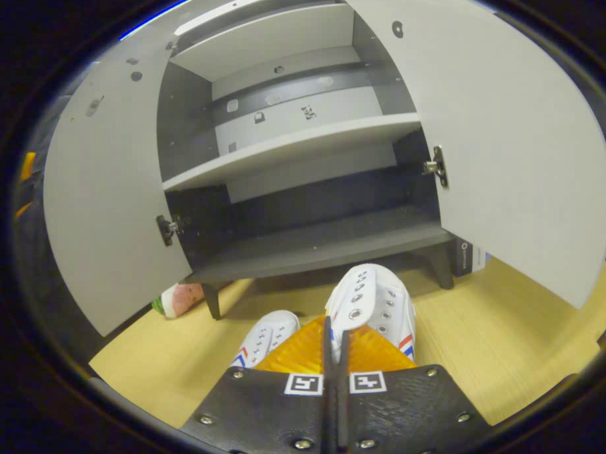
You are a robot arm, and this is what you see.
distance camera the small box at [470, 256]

About 29.2 cm

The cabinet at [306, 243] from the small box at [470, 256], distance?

About 30.8 cm

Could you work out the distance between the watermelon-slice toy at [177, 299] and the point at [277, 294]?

About 24.8 cm

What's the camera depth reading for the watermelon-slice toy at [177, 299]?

About 41.5 cm

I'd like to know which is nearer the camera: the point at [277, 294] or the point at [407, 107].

The point at [407, 107]

